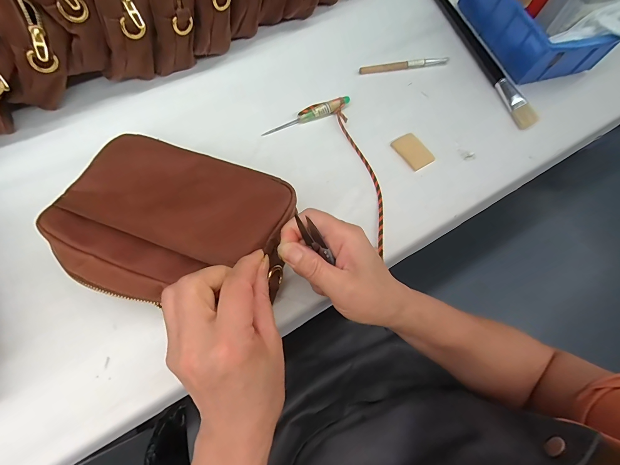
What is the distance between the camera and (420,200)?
13.66 inches

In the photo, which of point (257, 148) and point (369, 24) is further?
point (369, 24)

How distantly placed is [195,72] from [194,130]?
101mm

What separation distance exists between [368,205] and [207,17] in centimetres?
28.3

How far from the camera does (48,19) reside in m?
0.295

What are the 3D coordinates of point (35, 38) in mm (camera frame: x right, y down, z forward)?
(-260, -183, 292)

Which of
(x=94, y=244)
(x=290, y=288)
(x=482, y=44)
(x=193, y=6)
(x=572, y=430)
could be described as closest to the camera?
(x=572, y=430)

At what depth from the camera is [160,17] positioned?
332 mm

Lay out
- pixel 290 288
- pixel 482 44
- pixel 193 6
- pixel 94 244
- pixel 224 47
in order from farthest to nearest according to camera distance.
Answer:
pixel 482 44 → pixel 224 47 → pixel 193 6 → pixel 290 288 → pixel 94 244

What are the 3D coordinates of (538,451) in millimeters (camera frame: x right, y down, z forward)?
(149, 142, 200)

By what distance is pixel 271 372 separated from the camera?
0.202m

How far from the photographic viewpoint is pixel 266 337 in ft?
0.705

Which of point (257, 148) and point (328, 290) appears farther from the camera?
point (257, 148)

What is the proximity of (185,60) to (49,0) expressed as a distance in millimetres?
131

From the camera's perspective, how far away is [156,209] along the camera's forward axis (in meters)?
0.249

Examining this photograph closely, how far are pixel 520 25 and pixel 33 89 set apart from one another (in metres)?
0.584

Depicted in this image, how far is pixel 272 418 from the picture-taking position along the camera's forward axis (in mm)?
207

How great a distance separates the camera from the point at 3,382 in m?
0.259

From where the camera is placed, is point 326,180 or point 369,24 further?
point 369,24

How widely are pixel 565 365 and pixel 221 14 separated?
0.518 metres

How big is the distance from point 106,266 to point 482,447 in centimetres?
30.5

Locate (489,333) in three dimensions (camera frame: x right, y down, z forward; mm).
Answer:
(172, 97, 295)

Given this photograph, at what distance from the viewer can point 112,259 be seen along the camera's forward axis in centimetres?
23.9
